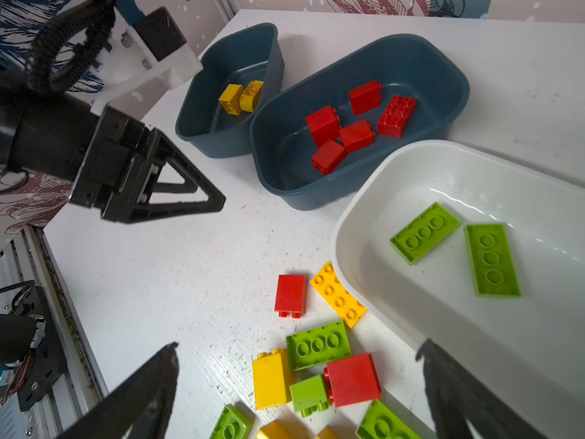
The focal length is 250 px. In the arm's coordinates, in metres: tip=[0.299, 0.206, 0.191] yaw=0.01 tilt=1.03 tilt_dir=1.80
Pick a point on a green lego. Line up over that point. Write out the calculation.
Green lego: pixel (432, 226)
Going straight down, the gripper lands at: (355, 362)
Offset right in the image ≈ 0.090 m
Offset up in the image ≈ 0.114 m
Image right, in the arm's axes = (cos(yaw), sin(yaw)) = (cos(0.01), sin(0.01)) = (1.000, 0.010)
Image up, in the arm's axes = (-sin(yaw), cos(yaw)) = (-0.010, 1.000)
Move = offset right * image right + offset up * image up = 0.090 * (1.000, 0.010) + 0.114 * (-0.010, 1.000) = (0.089, 0.115) m
Goal = tip + move = (0.299, 0.206) + (0.089, 0.115) = (0.388, 0.321) m
Distance to move = sqrt(0.089^2 + 0.115^2) = 0.145 m
Lined up to begin with (within 0.02 m)? 0.145 >= 0.02, so no
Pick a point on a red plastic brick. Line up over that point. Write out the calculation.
Red plastic brick: pixel (350, 374)
Going straight down, the gripper lands at: (355, 362)
Offset right in the image ≈ -0.006 m
Offset up in the image ≈ -0.008 m
Image right, in the arm's axes = (cos(yaw), sin(yaw)) = (cos(0.01), sin(0.01)) = (1.000, 0.010)
Image up, in the arm's axes = (-sin(yaw), cos(yaw)) = (-0.010, 1.000)
Move = offset right * image right + offset up * image up = -0.006 * (1.000, 0.010) + (-0.008) * (-0.010, 1.000) = (-0.006, -0.008) m
Goal = tip + move = (0.299, 0.206) + (-0.006, -0.008) = (0.293, 0.198) m
Distance to move = sqrt((-0.006)^2 + (-0.008)^2) = 0.010 m
Lined up to begin with (within 0.02 m)? 0.010 < 0.02, so yes
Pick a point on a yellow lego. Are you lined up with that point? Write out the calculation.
Yellow lego: pixel (325, 282)
Going straight down, the gripper lands at: (355, 362)
Offset right in the image ≈ -0.027 m
Offset up in the image ≈ 0.073 m
Image right, in the arm's axes = (cos(yaw), sin(yaw)) = (cos(0.01), sin(0.01)) = (1.000, 0.010)
Image up, in the arm's axes = (-sin(yaw), cos(yaw)) = (-0.010, 1.000)
Move = offset right * image right + offset up * image up = -0.027 * (1.000, 0.010) + 0.073 * (-0.010, 1.000) = (-0.028, 0.073) m
Goal = tip + move = (0.299, 0.206) + (-0.028, 0.073) = (0.271, 0.279) m
Distance to move = sqrt((-0.028)^2 + 0.073^2) = 0.078 m
Lined up (within 0.02 m)? 0.078 >= 0.02, so no
